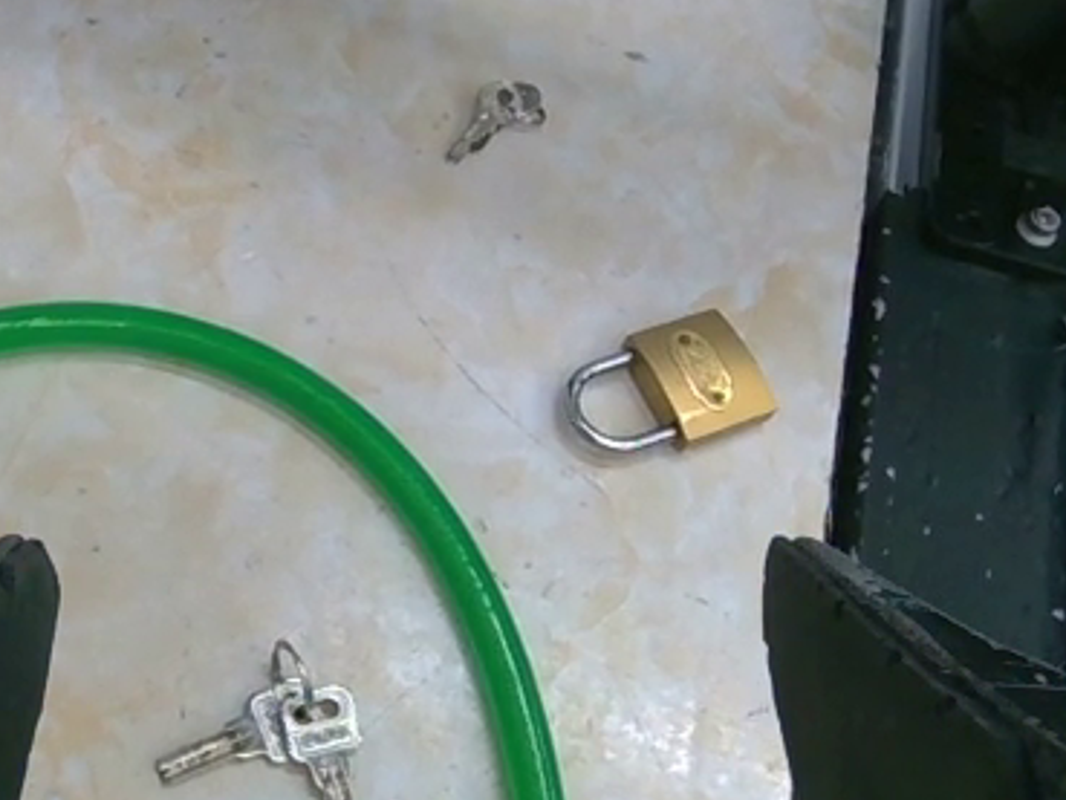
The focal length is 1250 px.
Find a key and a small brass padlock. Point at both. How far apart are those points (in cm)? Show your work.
Key: at (509, 108), depth: about 40.7 cm
Small brass padlock: at (689, 365), depth: about 35.6 cm
Offset in the image plane: about 9.7 cm
Depth offset = 40.7 - 35.6 = 5.1 cm
Distance = sqrt(offset in the image plane^2 + depth offset^2) = sqrt(9.7^2 + 5.1^2) = 11.0 cm
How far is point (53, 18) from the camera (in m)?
0.403
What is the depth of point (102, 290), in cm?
35.5
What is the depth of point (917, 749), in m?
0.104
